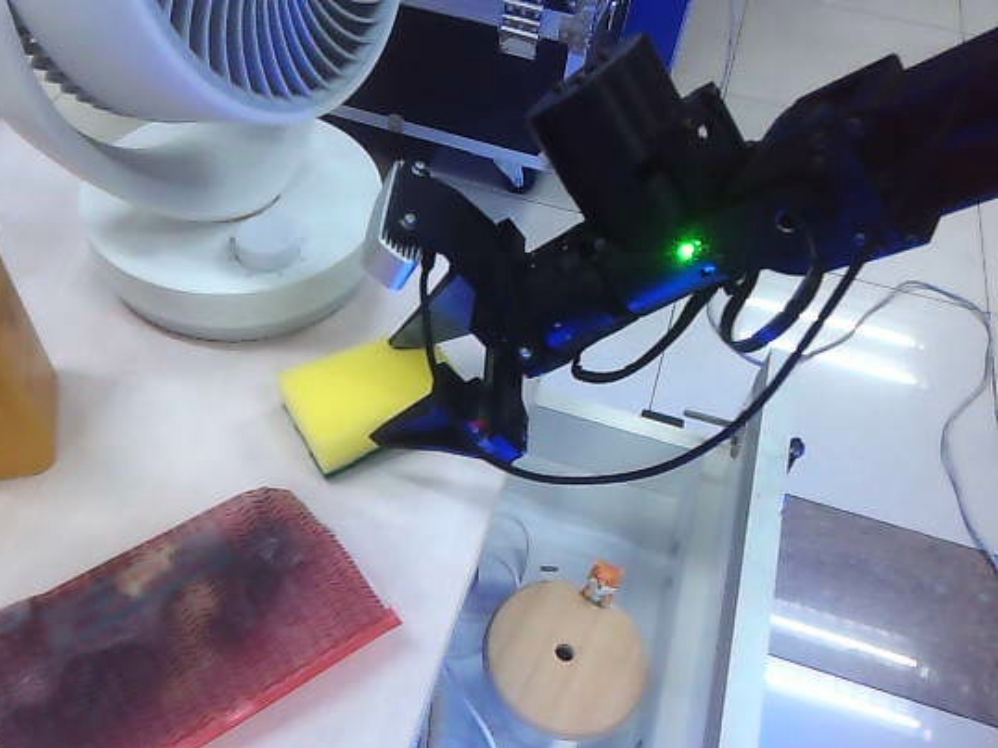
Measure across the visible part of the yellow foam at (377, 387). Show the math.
Physical size ≈ 9.0 cm
Opposite edges: (296, 428), (426, 363)
Size in pixels = √((426 - 296)² + (428 - 363)²) = 145 px
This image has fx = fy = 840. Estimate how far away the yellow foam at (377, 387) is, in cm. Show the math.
Depth = focal length × physical size / size in pixels = 840 × 9.0 / 145 = 52.1 cm
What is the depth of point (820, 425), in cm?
153.8
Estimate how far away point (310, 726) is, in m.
0.416
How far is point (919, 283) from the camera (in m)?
1.778
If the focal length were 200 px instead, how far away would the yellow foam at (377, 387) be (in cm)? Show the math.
Depth = focal length × physical size / size in pixels = 200 × 9.0 / 145 = 12.4 cm
